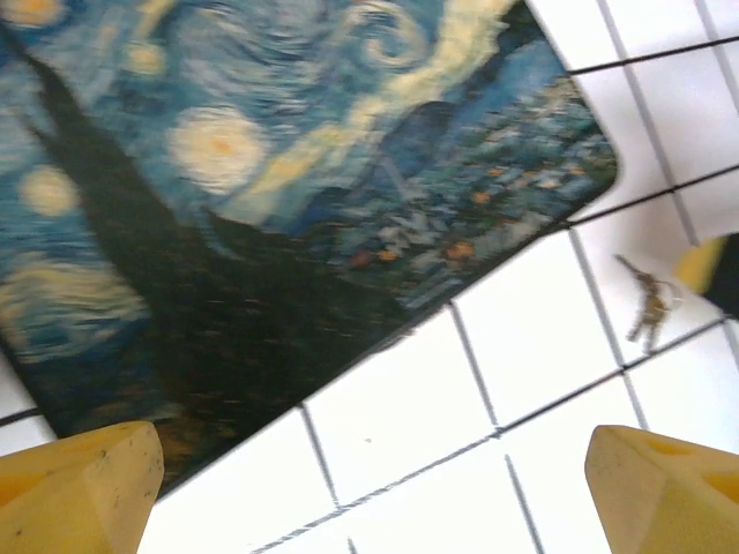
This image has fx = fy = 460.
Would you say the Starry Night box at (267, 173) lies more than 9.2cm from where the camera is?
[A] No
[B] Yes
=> B
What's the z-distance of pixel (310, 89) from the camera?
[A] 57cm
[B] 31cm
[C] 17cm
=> C
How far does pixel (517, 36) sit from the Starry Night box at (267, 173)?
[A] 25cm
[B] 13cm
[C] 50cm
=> B
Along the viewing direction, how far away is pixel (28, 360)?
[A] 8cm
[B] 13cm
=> B
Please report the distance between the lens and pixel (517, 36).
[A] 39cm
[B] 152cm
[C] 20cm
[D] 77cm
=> C
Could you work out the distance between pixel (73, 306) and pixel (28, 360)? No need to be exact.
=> 2cm
